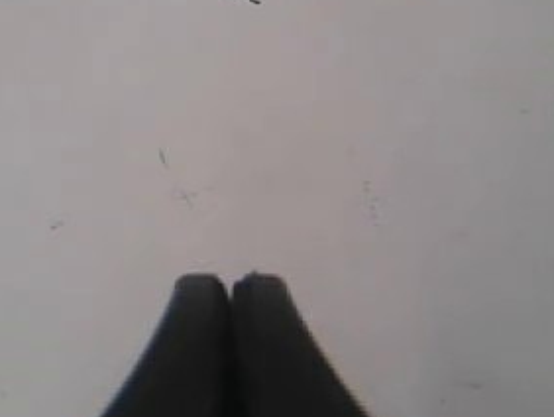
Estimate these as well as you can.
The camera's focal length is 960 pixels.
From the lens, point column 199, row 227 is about 25.4 cm away.
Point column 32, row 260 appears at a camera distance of 24.9 cm.
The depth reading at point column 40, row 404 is 22.7 cm.
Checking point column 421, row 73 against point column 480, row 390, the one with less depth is point column 480, row 390.
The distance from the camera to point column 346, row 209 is 25.6 cm.
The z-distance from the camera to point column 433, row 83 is 28.2 cm.
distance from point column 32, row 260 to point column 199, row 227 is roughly 4.4 cm
